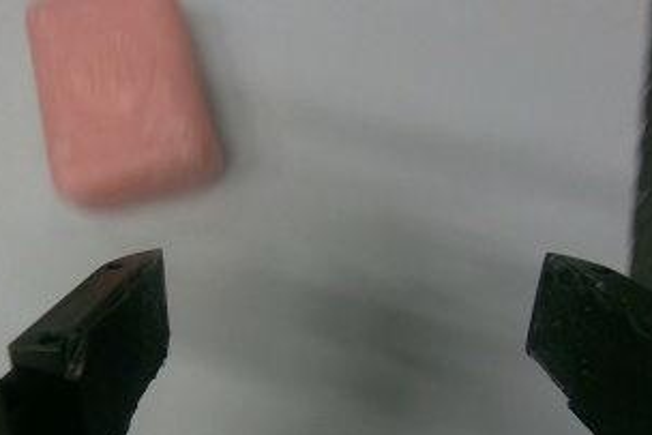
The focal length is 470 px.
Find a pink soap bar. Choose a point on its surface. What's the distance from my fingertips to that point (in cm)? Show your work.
Where the fingertips would meet: at (338, 292), depth: about 11.2 cm
Pink soap bar: at (129, 133), depth: about 14.5 cm
Ahead = object depth - fingertip depth = 14.5 - 11.2 = 3.3 cm
Right of the fingertips: about -6.2 cm
Down from the fingertips: about -4.7 cm
Total distance = sqrt(ahead^2 + right^2 + down^2) = sqrt(3.3^2 + (-6.2)^2 + (-4.7)^2) = 8.5 cm
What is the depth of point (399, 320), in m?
0.16
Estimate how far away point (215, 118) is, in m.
0.18
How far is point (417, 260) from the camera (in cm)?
16.4
